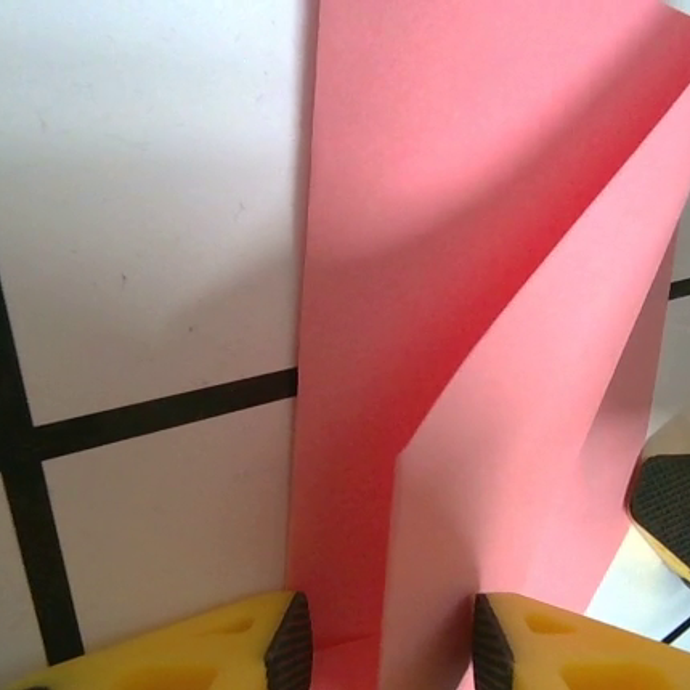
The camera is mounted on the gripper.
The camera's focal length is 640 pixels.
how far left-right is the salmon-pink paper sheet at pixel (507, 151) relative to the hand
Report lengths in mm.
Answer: right 18 mm
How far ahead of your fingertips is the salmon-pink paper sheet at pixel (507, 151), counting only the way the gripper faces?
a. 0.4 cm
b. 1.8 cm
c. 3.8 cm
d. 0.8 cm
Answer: c.
